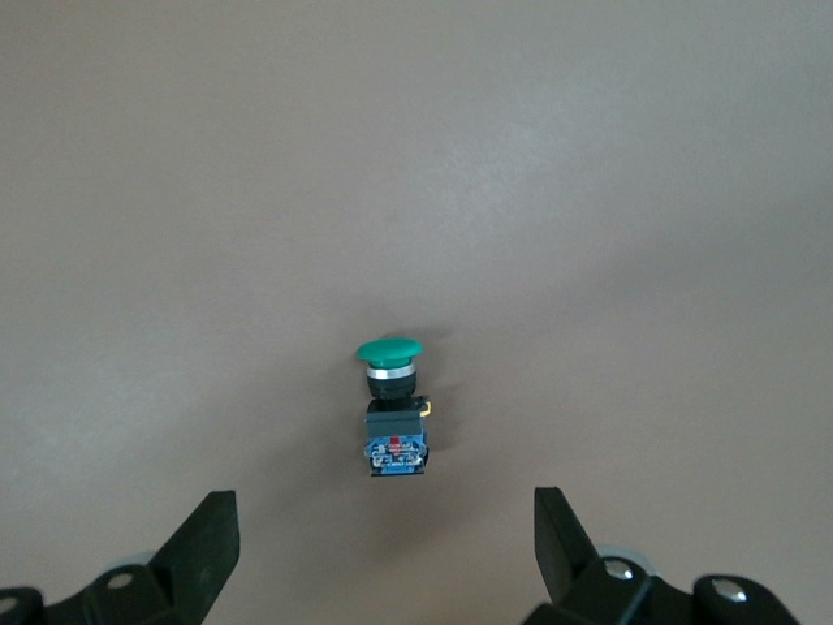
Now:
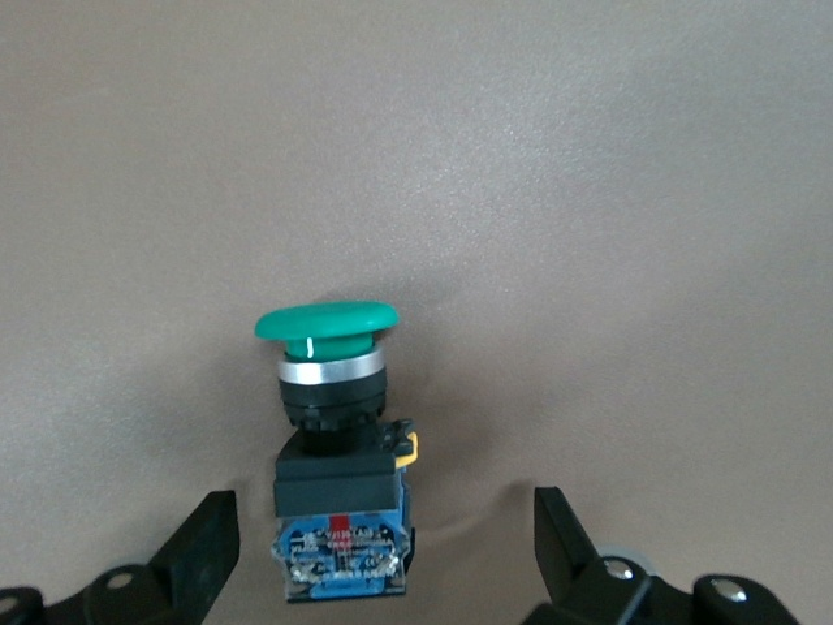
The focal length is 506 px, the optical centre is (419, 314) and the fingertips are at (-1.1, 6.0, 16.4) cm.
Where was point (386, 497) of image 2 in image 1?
[416, 429]
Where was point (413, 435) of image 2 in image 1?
[428, 402]
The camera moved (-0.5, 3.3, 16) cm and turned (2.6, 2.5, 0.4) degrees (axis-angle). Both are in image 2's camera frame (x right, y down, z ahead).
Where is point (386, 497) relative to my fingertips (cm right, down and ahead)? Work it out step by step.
Match in image 1: (416, 429)
Lens distortion: small
With the camera's turn undone = (416, 429) rotated by (-2.6, -2.5, -0.4) degrees = (395, 454)
Shift in y = 454 - 497 = -43 px
Pixels from centre = 454 - 314 = 140 px
Depth = (focal length · move down - pixels from centre · move ahead) / shift = (506 · 3.3 - 140 · 16) / (-43) = (1669.8 - 2240) / (-43) = -570.2 / (-43) = 13.3 cm
Right of the camera = (x - centre x) · depth / focal length = (386 - 419) · 13.3 / 506 = -0.9 cm
Down from the camera = (y - centre y) · depth / focal length = (497 - 314) · 13.3 / 506 = 4.8 cm
Offset = (right, down, depth) - fingertips = (-0.9, 4.8, 13.3) - (-1.1, 6.0, 16.4) = (0.2, -1.2, -3.1) cm
Between the fingers? maybe
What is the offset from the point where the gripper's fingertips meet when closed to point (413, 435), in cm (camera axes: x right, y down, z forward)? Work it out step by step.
Match in image 1: (428, 402)
Lens distortion: small
With the camera's turn undone = (428, 402) rotated by (-2.6, -2.5, -0.4) degrees = (407, 426)
Shift in y = 426 - 435 = -9 px, too small to triangulate
Depth ≈ 15.0 cm
Right of the camera = (x - centre x) · depth / focal length = (413 - 419) · 15.0 / 506 = -0.2 cm
Down from the camera = (y - centre y) · depth / focal length = (435 - 314) · 15.0 / 506 = 3.6 cm
Offset = (right, down, depth) - fingertips = (-0.2, 3.6, 15.0) - (-1.1, 6.0, 16.4) = (0.9, -2.4, -1.4) cm
Between the fingers? no
